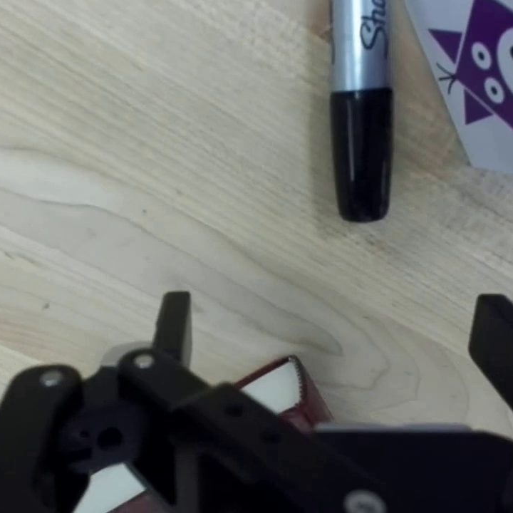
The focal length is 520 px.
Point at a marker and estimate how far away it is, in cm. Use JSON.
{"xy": [360, 70], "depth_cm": 18.7}
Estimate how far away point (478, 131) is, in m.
0.20
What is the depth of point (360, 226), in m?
0.22
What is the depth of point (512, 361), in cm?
13.7
